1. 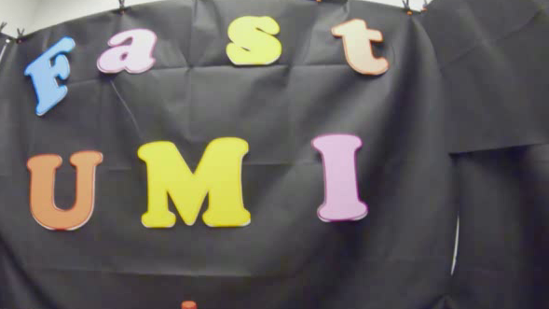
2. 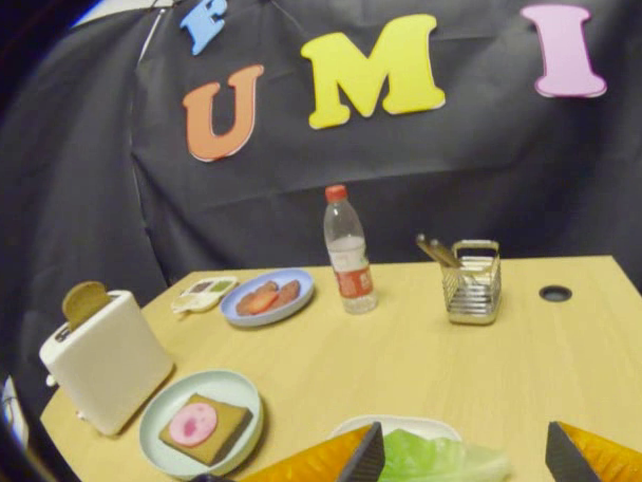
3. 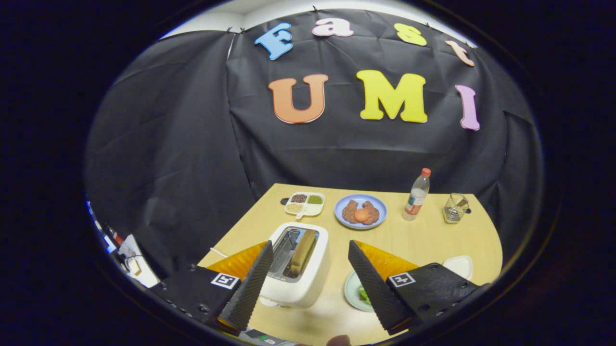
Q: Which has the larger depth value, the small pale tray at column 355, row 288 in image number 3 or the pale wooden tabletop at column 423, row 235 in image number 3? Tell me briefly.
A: Looks like the pale wooden tabletop.
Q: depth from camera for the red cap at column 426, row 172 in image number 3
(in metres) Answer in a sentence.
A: It's 0.404 m away.
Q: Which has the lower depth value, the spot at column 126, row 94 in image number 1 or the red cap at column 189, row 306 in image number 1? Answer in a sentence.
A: The red cap at column 189, row 306 in image number 1 is the nearer one.
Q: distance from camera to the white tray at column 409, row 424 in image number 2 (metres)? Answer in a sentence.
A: It's about 0.288 m away.
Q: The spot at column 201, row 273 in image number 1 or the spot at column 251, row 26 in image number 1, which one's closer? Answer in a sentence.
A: The spot at column 201, row 273 in image number 1 is nearer.
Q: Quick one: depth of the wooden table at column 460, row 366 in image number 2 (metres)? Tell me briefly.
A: 0.368 m or so.
